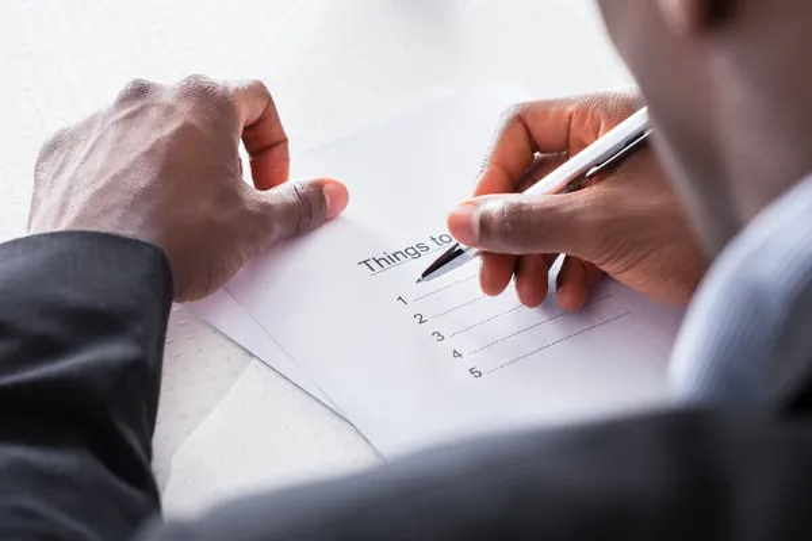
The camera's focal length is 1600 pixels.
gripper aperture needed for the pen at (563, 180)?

around 0.4 in

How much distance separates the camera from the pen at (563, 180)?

around 25.6 in

